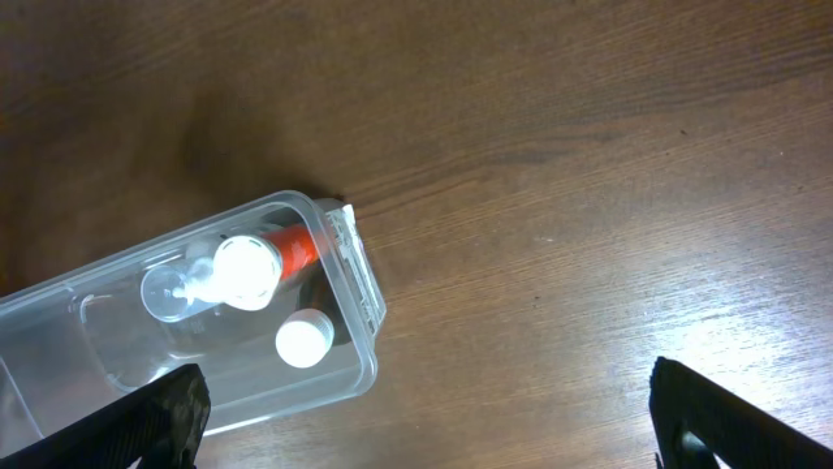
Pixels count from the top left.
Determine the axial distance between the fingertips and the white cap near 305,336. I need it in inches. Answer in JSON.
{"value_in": 4.8}
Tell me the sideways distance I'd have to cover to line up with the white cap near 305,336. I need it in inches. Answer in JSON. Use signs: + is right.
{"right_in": -2.5}
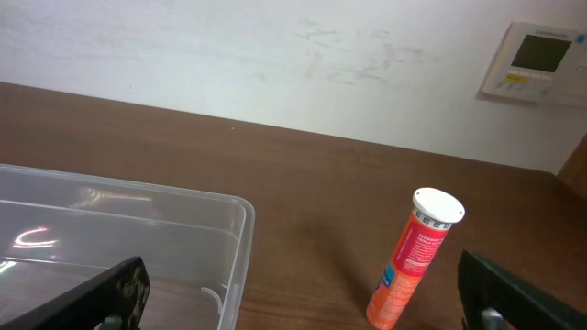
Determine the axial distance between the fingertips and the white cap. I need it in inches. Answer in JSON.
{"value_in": 4.1}
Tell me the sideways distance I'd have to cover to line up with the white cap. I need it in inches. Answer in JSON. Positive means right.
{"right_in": 4.0}
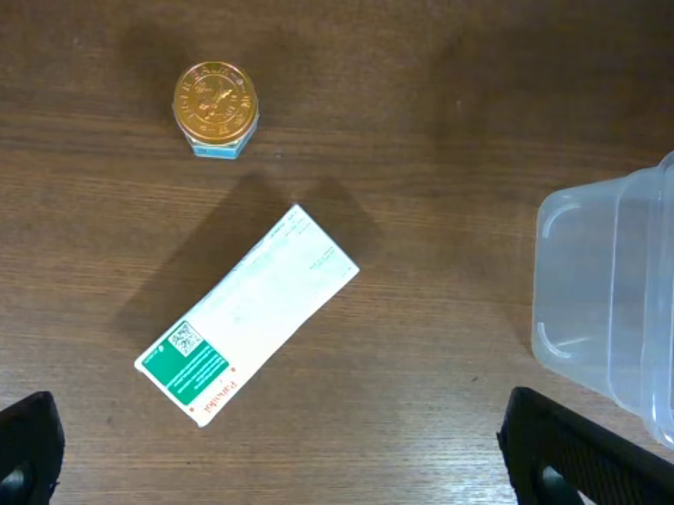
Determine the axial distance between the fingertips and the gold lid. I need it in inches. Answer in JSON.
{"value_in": 6.2}
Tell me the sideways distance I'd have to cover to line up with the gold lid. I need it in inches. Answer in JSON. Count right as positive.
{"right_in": -1.3}
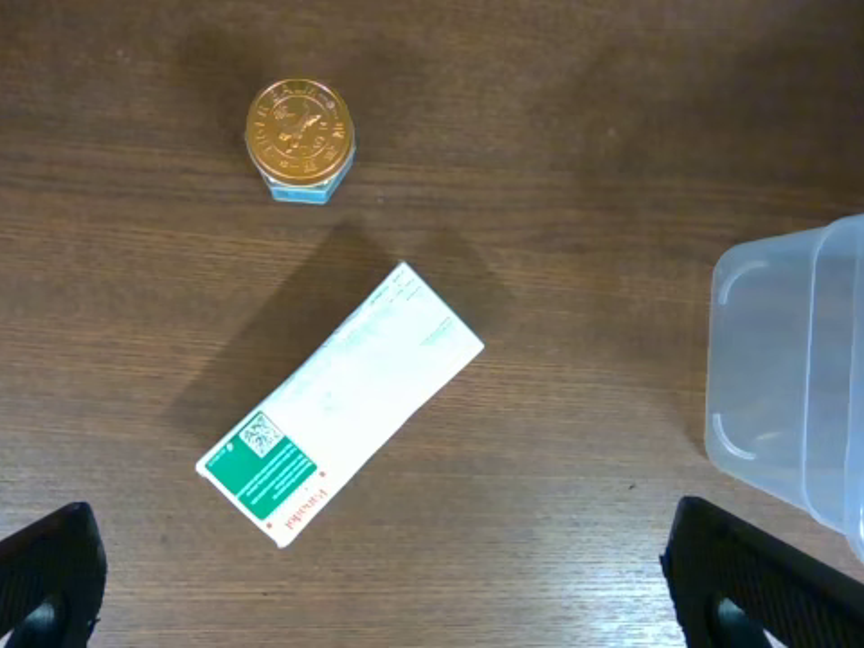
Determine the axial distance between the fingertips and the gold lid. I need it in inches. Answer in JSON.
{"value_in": 6.2}
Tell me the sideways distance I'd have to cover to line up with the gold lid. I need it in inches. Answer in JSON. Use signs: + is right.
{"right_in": -1.3}
